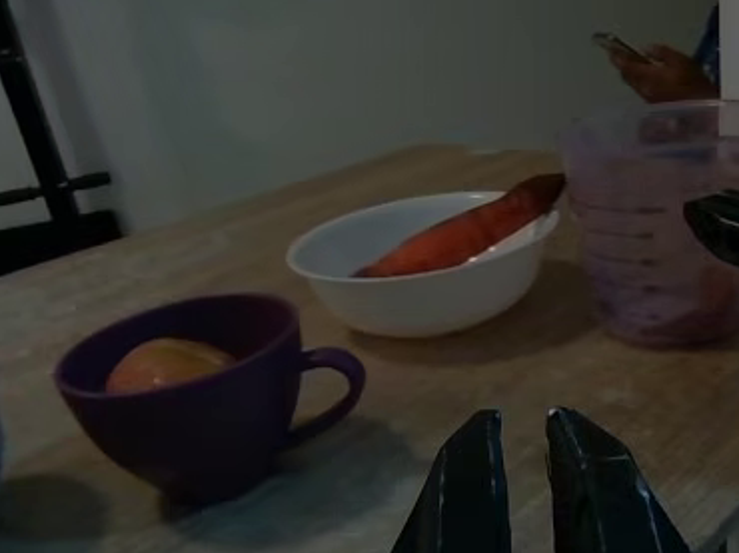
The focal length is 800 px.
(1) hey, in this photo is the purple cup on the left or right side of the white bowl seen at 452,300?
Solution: Left.
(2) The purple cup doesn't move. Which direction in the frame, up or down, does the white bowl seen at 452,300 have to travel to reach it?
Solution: Down.
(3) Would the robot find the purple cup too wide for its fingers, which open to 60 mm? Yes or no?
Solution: Yes.
